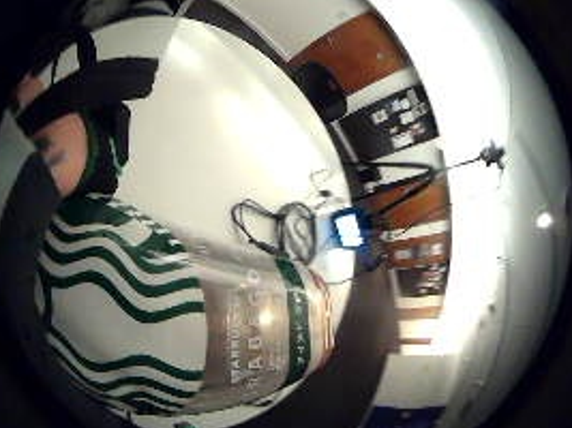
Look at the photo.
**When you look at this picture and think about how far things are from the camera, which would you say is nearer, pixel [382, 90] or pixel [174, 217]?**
Pixel [174, 217], by the look of it.

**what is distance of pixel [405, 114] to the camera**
Its depth is about 248.7cm.

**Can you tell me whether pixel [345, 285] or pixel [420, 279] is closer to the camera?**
Looks like pixel [345, 285].

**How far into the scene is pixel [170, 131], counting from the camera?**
That's 21.5cm.

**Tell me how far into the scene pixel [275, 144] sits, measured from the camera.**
Its depth is about 42.5cm.

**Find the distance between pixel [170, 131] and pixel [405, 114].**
Approximately 400.3cm.

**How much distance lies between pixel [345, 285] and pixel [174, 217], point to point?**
Estimated: 57.4cm.

